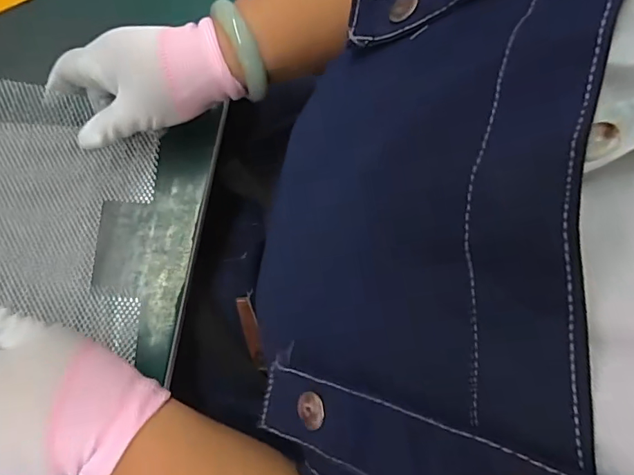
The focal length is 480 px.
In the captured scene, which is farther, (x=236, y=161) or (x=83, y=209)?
(x=236, y=161)

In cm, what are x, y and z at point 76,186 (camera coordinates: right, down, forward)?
(-18.7, -4.0, 35.1)

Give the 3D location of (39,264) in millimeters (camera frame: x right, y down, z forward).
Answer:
(-210, 20, 339)

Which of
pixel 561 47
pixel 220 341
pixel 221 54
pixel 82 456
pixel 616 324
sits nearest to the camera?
pixel 616 324

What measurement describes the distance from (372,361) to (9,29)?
0.466 m

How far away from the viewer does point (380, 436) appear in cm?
17.4

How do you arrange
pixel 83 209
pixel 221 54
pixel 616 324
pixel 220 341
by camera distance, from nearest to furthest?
pixel 616 324, pixel 221 54, pixel 83 209, pixel 220 341

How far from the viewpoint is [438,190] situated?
180 millimetres

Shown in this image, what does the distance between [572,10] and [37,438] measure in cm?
29.9

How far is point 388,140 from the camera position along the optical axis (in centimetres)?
20.6

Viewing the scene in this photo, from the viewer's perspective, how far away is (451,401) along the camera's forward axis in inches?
6.42

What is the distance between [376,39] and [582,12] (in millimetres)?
80

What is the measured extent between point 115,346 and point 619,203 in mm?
315

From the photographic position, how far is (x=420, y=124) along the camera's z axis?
0.198 meters

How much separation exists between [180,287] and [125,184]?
0.306 feet

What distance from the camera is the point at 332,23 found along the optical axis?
1.041ft

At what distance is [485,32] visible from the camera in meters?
0.187

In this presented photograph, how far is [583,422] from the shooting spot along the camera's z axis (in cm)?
14.6

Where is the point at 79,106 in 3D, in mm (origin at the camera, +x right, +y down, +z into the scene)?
(-178, -97, 336)

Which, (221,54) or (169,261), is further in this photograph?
(169,261)

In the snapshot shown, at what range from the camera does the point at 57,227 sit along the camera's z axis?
34.7 centimetres

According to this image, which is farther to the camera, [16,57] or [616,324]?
[16,57]

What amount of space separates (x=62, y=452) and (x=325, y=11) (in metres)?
0.304
